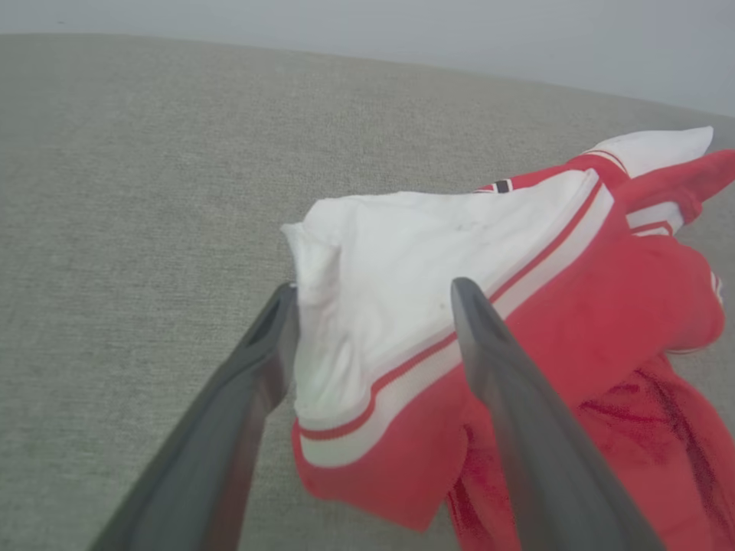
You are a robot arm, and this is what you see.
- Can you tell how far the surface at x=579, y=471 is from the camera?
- ~0.055 m
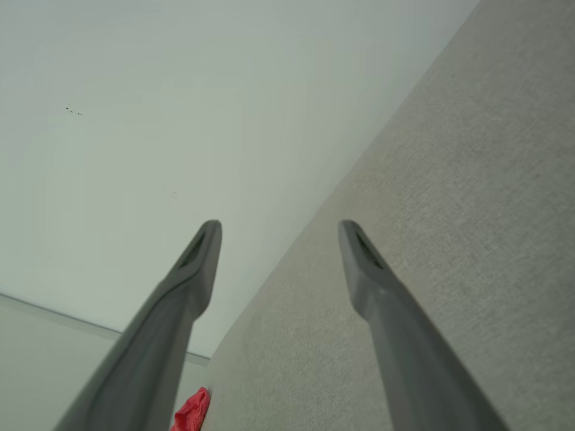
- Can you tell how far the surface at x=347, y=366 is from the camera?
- ~0.255 m
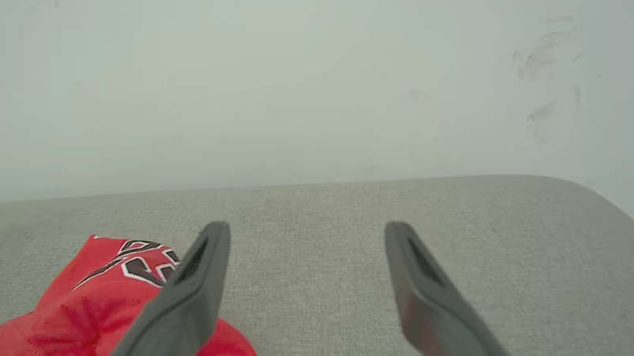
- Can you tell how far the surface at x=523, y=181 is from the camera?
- ~0.506 m
